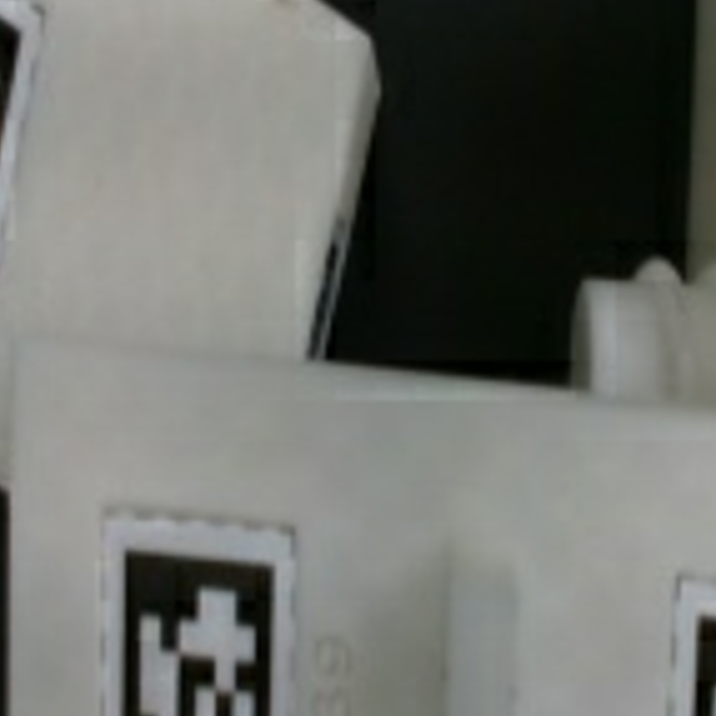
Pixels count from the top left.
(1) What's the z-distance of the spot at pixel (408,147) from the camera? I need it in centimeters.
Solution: ~15.5 centimeters
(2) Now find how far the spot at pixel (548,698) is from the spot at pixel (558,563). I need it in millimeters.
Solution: ~10 millimeters
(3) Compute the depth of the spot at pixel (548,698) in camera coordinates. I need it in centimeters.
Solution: ~10.2 centimeters
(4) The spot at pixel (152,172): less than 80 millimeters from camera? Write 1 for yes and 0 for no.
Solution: 0
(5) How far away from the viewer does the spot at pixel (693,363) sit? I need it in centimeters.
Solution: ~11.2 centimeters
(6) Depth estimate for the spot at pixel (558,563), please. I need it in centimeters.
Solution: ~10.1 centimeters
